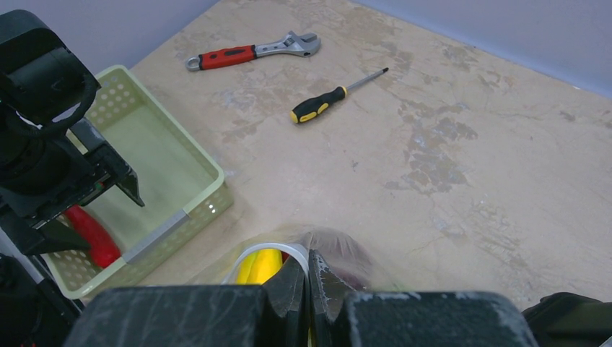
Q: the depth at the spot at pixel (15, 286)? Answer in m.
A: approx. 0.40 metres
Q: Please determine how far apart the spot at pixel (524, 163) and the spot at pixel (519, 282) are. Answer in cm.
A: approx. 18 centimetres
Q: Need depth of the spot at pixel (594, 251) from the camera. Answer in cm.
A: approx. 39 centimetres
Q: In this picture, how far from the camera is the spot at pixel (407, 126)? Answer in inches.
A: approx. 20 inches
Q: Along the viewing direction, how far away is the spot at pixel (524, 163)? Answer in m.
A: approx. 0.45 metres
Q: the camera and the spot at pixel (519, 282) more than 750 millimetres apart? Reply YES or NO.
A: NO
